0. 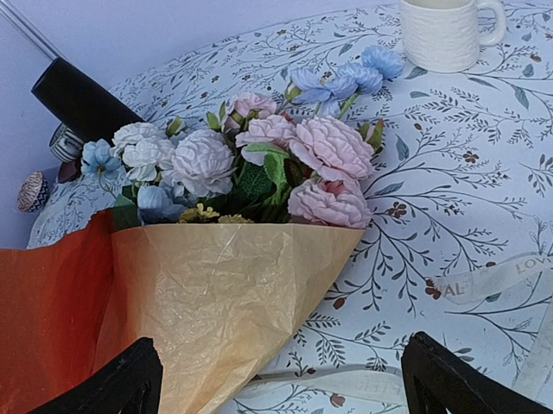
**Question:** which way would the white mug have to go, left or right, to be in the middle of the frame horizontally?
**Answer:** Left

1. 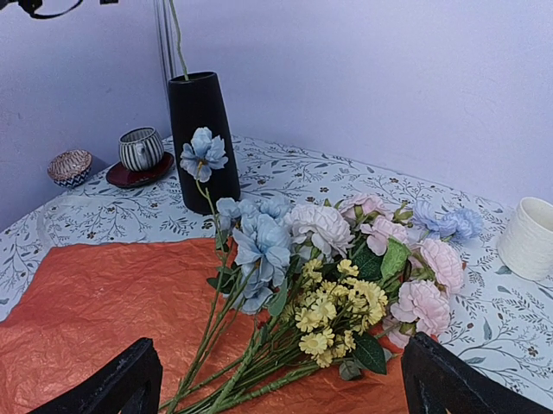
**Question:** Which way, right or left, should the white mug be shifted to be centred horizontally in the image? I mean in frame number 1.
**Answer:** Left

